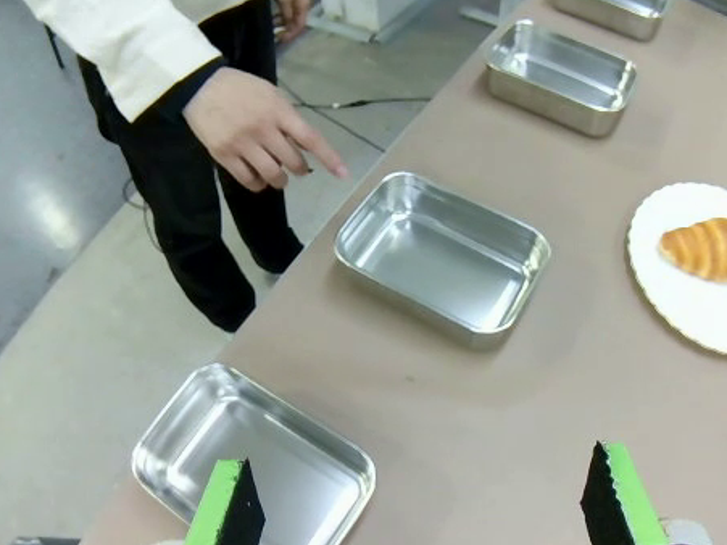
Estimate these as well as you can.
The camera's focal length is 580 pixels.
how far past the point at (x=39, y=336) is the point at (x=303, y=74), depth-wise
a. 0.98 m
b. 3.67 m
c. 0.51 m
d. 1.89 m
c
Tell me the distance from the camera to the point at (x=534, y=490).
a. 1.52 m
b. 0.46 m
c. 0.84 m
b
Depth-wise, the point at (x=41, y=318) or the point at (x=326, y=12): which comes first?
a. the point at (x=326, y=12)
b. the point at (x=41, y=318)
b
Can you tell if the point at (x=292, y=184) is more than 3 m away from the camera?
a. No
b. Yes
a
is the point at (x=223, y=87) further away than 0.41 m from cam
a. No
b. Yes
b
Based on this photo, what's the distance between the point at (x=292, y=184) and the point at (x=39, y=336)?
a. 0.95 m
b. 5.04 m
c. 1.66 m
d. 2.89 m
a
